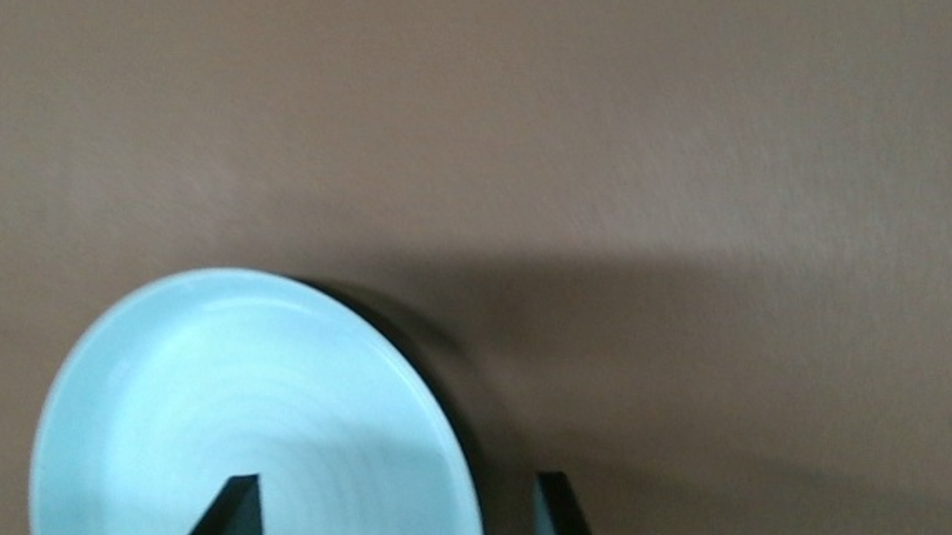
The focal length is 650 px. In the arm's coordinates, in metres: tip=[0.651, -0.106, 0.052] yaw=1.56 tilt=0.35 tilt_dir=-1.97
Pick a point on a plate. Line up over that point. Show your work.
Plate: pixel (244, 437)
Spot straight below the gripper: (454, 447)
Error right in the picture ~ -0.086 m
Error up in the picture ~ -0.004 m
Picture right, in the arm's axes = (cos(yaw), sin(yaw)) = (cos(1.56), sin(1.56)) = (0.011, 1.000)
Picture up, in the arm's axes = (-sin(yaw), cos(yaw)) = (-1.000, 0.011)
Move = error right * picture right + error up * picture up = -0.086 * (0.011, 1.000) + (-0.004) * (-1.000, 0.011) = (0.003, -0.086) m
Goal = tip + move = (0.651, -0.106) + (0.003, -0.086) = (0.654, -0.192) m
Distance to move = sqrt(0.003**2 + (-0.086)**2) = 0.086 m
Lined up already (within 0.02 m)? 0.086 >= 0.02, so no
